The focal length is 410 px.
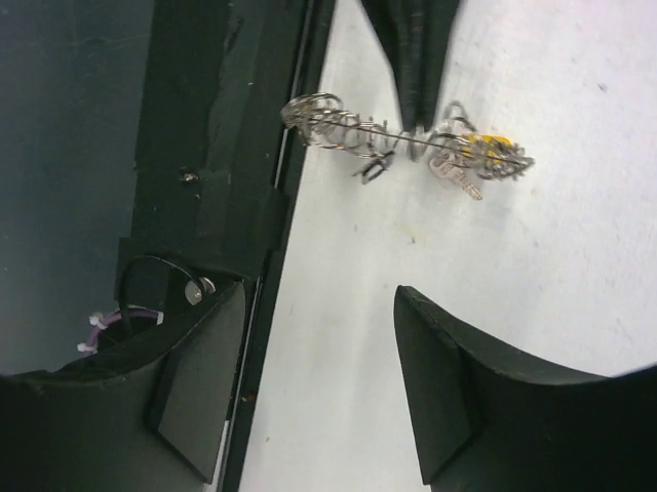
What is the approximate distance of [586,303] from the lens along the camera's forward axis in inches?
13.26

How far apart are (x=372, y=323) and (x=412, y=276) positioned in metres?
0.056

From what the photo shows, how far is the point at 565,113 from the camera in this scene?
0.319 m

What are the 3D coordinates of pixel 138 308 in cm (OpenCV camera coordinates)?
(-18.6, 6.3, 39.6)

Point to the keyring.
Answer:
[350, 133]

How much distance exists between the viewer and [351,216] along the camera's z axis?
1.163 feet

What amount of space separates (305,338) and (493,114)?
0.831ft

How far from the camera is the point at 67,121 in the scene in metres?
0.380

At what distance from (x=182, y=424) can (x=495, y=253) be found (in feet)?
1.015

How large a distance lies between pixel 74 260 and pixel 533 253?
431 millimetres

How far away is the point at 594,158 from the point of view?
320 millimetres

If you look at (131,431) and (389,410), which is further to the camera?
(389,410)

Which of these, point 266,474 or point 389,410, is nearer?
point 389,410

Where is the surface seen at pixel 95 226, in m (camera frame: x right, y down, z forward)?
(-0.225, -0.018, 0.392)

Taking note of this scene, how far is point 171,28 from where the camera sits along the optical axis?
35.3 centimetres

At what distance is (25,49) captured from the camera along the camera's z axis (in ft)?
1.233

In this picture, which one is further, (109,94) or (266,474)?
(266,474)

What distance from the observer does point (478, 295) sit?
34.8 cm
